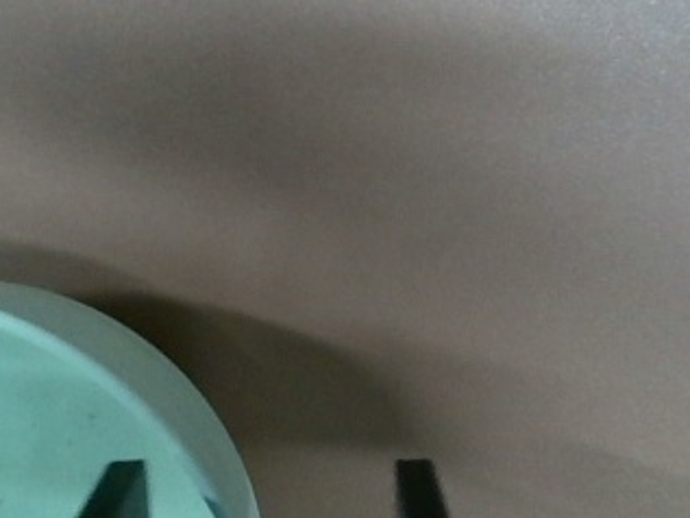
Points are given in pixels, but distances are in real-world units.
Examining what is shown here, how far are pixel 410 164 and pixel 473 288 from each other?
31mm

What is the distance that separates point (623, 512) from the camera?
0.647 ft

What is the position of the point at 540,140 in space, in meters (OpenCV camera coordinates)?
(0.041, -0.025, 0.177)

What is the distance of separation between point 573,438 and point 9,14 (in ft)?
0.521

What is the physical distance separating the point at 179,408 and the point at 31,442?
6.1cm

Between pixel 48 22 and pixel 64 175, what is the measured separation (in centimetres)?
3.5

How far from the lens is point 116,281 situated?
19.8 cm

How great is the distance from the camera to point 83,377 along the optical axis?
7.85 inches

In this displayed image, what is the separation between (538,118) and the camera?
0.175 m

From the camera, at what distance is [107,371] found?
0.156m

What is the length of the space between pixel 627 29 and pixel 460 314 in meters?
0.070

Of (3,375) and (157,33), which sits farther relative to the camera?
(3,375)

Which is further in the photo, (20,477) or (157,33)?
(20,477)

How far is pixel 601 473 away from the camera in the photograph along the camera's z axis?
195 millimetres

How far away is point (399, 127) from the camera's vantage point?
0.180m

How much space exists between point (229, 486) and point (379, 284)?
5.4cm

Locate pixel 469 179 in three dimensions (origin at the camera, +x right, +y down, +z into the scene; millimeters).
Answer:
(27, -17, 181)

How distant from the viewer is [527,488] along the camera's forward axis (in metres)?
0.199

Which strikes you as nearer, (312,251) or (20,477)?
(312,251)

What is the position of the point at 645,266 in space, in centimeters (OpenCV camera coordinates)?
(6.4, 0.1, 18.1)

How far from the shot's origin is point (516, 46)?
17.2cm
